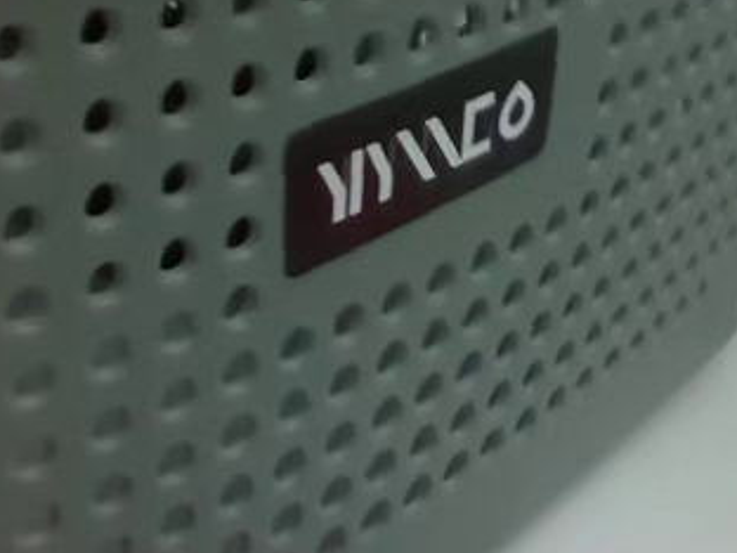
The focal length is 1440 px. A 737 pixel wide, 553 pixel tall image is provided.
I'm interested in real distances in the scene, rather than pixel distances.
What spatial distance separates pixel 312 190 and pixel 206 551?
55 millimetres

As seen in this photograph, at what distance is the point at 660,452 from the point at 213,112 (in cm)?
18.6

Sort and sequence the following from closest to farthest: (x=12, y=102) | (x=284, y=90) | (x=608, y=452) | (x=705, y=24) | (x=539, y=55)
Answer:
(x=12, y=102) < (x=284, y=90) < (x=539, y=55) < (x=705, y=24) < (x=608, y=452)

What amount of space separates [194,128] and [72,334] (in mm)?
28

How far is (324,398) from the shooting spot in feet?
0.689

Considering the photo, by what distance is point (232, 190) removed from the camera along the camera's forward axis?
0.179 metres

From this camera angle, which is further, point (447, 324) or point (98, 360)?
point (447, 324)

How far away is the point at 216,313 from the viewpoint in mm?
186

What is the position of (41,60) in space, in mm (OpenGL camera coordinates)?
(-34, 22, -152)

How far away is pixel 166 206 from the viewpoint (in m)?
0.172

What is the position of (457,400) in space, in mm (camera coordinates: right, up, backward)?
(15, -21, -238)

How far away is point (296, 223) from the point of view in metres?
0.190

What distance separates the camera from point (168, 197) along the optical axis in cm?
17.2

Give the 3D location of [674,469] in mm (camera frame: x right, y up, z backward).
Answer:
(69, -43, -321)

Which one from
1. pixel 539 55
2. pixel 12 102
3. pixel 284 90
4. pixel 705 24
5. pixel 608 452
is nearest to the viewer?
pixel 12 102

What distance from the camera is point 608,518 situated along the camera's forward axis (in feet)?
0.992

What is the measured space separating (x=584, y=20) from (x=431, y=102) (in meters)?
0.037

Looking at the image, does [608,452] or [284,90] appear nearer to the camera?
[284,90]

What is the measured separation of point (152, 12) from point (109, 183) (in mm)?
20

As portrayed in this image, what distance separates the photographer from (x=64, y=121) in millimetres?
157

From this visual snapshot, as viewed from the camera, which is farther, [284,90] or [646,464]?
[646,464]

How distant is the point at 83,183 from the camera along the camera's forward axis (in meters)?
0.162

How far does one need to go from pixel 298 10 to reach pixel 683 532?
0.170 m
